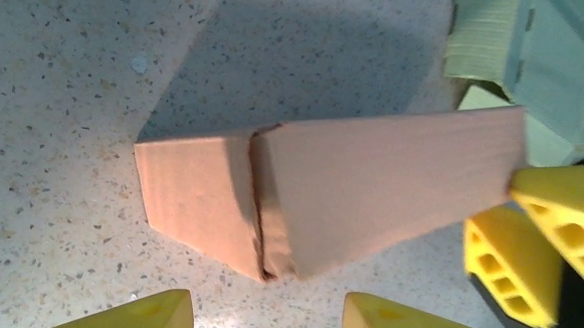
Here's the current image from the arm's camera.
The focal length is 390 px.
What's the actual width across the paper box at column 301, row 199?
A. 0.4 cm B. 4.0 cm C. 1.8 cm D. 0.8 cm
B. 4.0 cm
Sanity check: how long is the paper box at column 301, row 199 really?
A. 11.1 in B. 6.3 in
B. 6.3 in
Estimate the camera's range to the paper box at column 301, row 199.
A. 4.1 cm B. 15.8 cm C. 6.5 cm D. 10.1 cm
D. 10.1 cm
